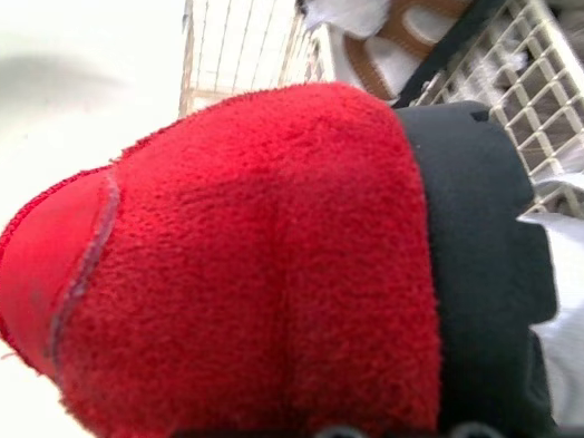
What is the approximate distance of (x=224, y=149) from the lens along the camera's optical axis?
0.06 meters

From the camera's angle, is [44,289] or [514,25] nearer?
[44,289]

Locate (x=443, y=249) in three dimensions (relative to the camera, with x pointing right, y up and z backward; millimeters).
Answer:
(21, -4, -61)

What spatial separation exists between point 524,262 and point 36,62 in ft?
1.14

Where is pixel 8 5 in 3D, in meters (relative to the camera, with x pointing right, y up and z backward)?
(-0.222, 0.168, -0.332)

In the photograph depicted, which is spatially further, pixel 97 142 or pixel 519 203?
pixel 97 142

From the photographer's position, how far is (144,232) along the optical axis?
0.06 m

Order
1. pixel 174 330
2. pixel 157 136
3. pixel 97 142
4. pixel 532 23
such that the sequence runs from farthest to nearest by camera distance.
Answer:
pixel 97 142, pixel 532 23, pixel 157 136, pixel 174 330

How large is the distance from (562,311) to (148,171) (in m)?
0.10

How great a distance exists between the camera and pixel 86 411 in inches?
2.30

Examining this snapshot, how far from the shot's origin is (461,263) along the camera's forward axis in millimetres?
61

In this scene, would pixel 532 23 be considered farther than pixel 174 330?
Yes

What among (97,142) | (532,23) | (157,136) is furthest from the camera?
(97,142)

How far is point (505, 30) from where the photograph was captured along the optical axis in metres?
0.17

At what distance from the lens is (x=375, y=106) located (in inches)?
2.67

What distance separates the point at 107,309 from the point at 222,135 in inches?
1.18

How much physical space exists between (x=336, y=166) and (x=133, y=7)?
1.204 ft

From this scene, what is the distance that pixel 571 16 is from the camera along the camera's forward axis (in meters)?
0.17

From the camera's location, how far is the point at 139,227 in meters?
0.06

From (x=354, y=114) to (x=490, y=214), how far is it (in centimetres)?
2.5

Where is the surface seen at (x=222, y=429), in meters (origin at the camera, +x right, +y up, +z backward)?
(-0.009, -0.027, -0.056)

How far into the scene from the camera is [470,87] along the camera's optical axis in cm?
19.7

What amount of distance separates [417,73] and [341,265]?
0.568 ft
